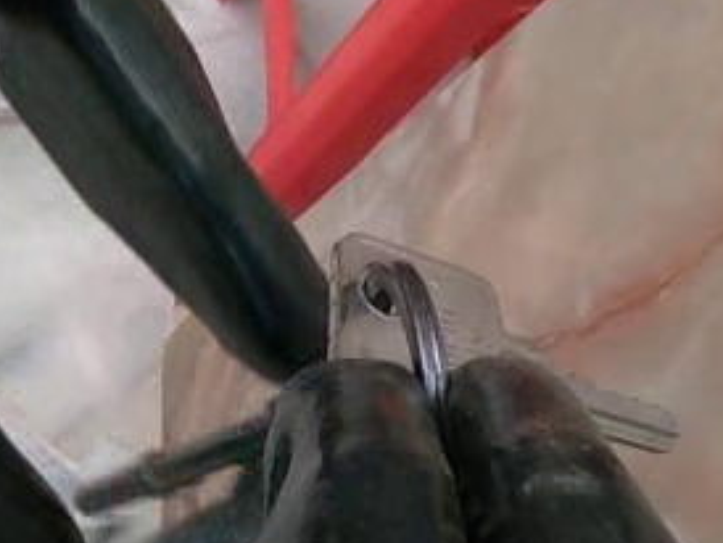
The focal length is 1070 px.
What's the camera depth reading for the spot at (x=597, y=9) (m)? Use a full sentence.
Answer:
The distance between the lens and the spot at (x=597, y=9) is 0.395 meters.
What's the camera depth reading for the spot at (x=423, y=172) (m)? Use a full sentence.
Answer:
The distance between the lens and the spot at (x=423, y=172) is 0.475 meters.
What's the camera depth reading for the spot at (x=639, y=191) (m)? Use a full sentence.
Answer:
The distance between the lens and the spot at (x=639, y=191) is 0.357 meters.
What's the camera depth reading for the spot at (x=674, y=307) (m)? Use a full sentence.
Answer:
The distance between the lens and the spot at (x=674, y=307) is 0.333 meters.
